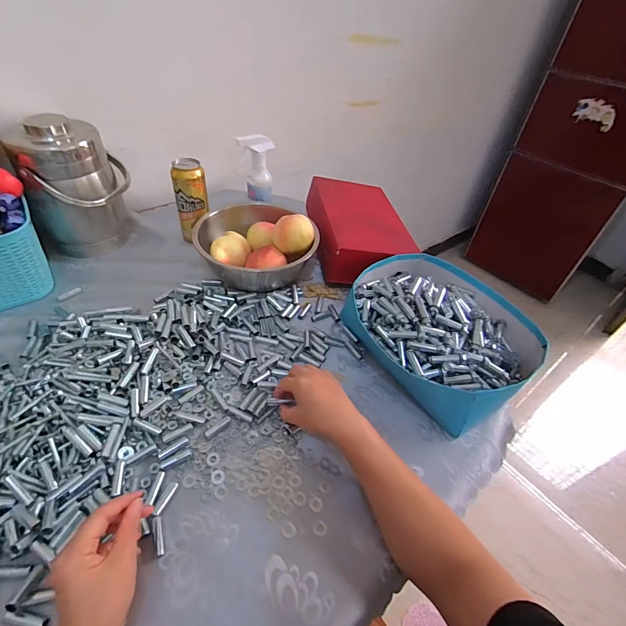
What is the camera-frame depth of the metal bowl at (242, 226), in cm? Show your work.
Opposite edges: (192, 243), (319, 243)
Actual size across the line of sight ≈ 25.2 cm
Apparent size = 319 - 192 = 127 px
Focal length ≈ 350 px
Depth = focal length × actual size / apparent size = 350 × 25.2 / 127 = 69.4 cm
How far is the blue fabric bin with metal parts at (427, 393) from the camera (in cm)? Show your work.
Opposite edges: (371, 264), (508, 401)
Actual size across the line of sight ≈ 32.5 cm
Apparent size = √((508 - 371)² + (401 - 264)²) = 194 px
Depth = focal length × actual size / apparent size = 350 × 32.5 / 194 = 58.6 cm
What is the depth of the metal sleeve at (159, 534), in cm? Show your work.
Opposite edges: (156, 516), (160, 557)
Actual size across the line of sight ≈ 4.6 cm
Apparent size = √((160 - 156)² + (557 - 516)²) = 41 px
Depth = focal length × actual size / apparent size = 350 × 4.6 / 41 = 39.3 cm
